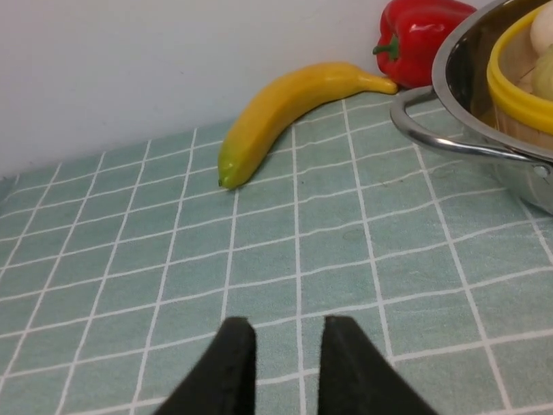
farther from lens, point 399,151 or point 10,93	point 10,93
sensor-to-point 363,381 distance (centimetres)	9.0
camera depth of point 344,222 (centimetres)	42.1
